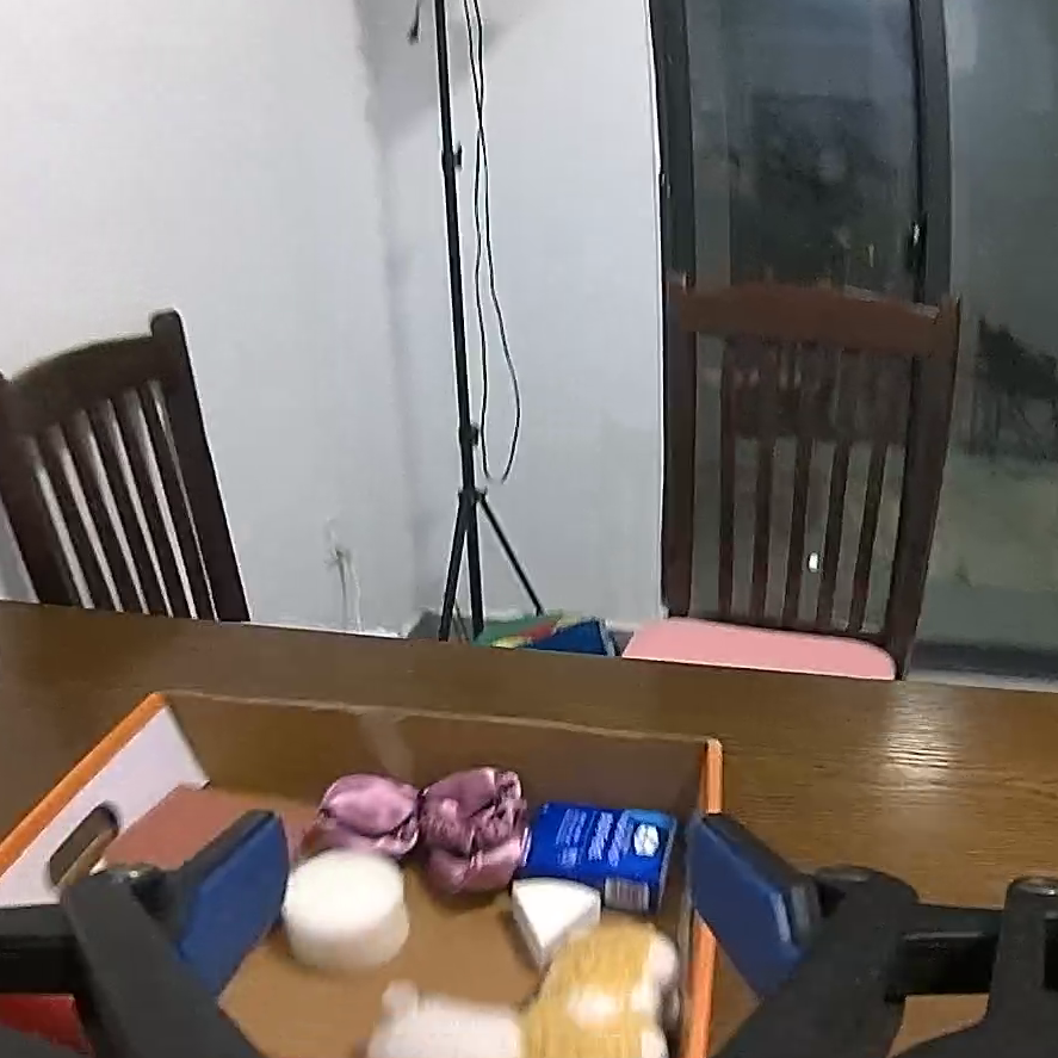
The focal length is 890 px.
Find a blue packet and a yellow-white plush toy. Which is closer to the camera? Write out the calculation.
Blue packet: pixel (596, 849), depth ≈ 42.8 cm
Yellow-white plush toy: pixel (560, 1006), depth ≈ 31.3 cm
Comparison: 31.3 < 42.8
Closer to the camera: yellow-white plush toy
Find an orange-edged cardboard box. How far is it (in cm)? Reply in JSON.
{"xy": [709, 772], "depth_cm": 41.0}
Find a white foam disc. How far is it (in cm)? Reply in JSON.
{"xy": [346, 908], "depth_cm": 39.2}
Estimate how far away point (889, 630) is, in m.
1.133
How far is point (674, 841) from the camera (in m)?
0.447
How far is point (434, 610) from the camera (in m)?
2.181
